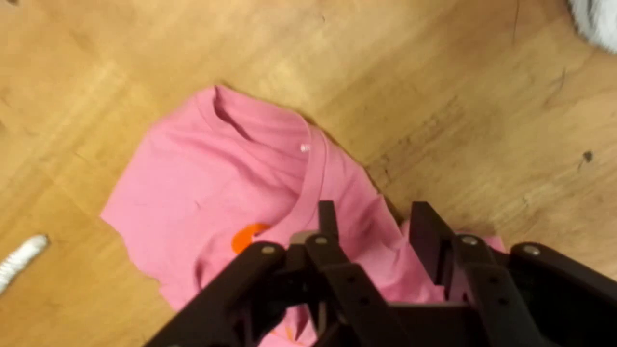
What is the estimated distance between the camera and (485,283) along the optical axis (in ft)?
0.312

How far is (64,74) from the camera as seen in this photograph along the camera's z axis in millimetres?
243

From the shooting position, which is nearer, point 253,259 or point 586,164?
point 253,259

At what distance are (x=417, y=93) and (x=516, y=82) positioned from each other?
0.054 metres

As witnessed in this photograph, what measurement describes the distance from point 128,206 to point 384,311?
8.90 inches

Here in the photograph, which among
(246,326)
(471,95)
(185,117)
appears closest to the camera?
(246,326)

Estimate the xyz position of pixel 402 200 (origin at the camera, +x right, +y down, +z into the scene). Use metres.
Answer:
(0.061, 0.016, 0.231)

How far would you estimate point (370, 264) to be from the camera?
0.222 m

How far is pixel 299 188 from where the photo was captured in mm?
231

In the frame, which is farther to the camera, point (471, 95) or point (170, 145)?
point (170, 145)

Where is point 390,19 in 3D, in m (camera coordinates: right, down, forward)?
(0.045, -0.089, 0.200)

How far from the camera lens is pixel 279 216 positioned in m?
0.234

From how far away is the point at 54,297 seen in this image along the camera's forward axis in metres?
0.306

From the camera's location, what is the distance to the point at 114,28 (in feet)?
0.747

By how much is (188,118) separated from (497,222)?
0.682 ft

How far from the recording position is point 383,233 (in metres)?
0.225

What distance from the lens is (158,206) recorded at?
0.821 ft

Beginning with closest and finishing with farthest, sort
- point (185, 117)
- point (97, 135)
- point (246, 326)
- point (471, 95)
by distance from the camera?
point (246, 326) → point (471, 95) → point (185, 117) → point (97, 135)

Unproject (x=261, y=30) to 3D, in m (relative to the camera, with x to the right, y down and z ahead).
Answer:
(-0.030, -0.088, 0.214)

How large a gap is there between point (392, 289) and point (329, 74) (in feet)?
0.457

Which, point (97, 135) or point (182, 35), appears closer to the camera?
point (182, 35)

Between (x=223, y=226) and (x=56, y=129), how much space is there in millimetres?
143

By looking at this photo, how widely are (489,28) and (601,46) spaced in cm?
5.4
